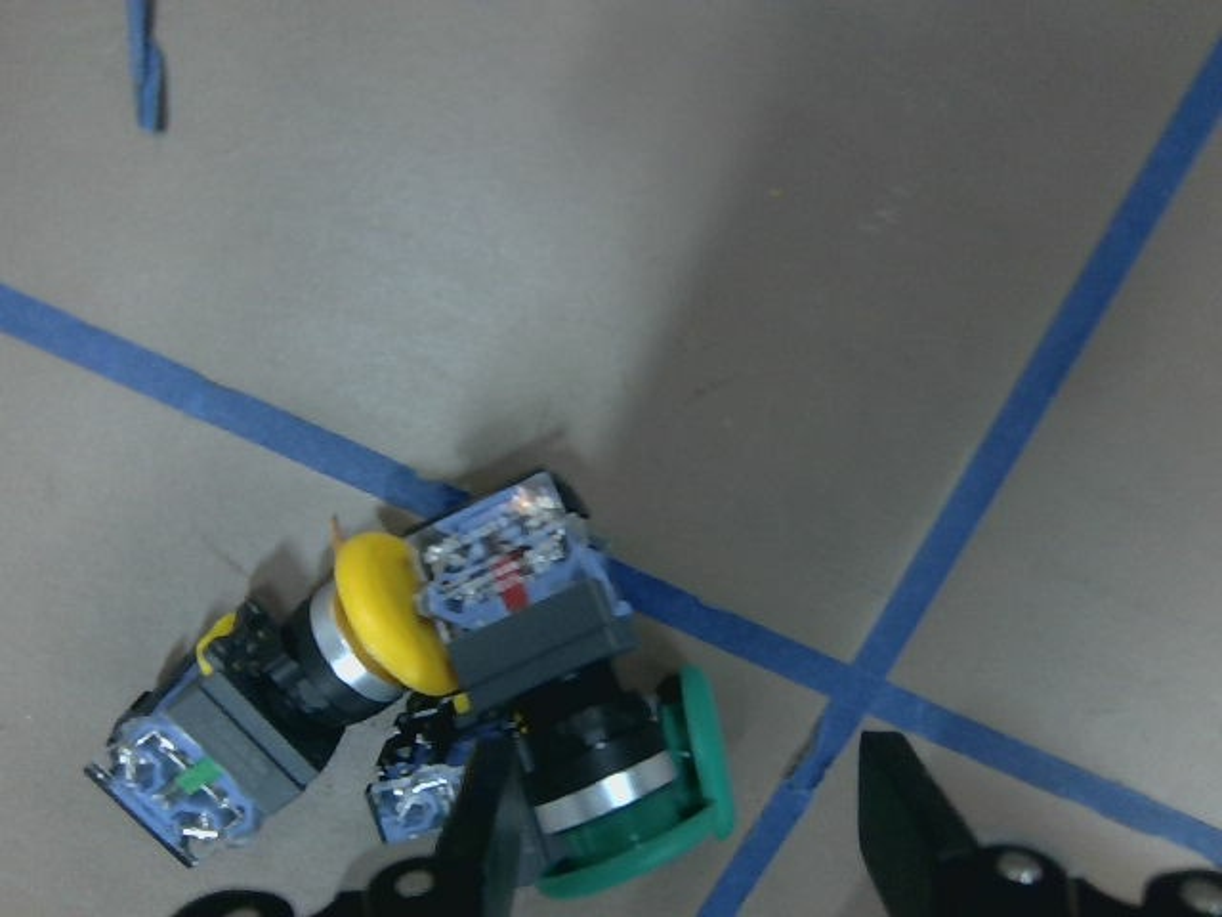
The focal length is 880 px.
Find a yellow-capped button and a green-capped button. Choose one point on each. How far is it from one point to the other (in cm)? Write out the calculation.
Yellow-capped button: at (384, 612), depth ≈ 17.6 cm
Green-capped button: at (621, 791), depth ≈ 17.0 cm
Difference in the image plane ≈ 5.8 cm
Depth difference = 17.6 - 17.0 = 0.6 cm
Total distance = sqrt(difference in the image plane^2 + depth difference^2) = sqrt(5.8^2 + 0.6^2) = 5.8 cm
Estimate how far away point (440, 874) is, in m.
0.110
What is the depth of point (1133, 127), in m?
0.194
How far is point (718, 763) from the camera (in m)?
0.187
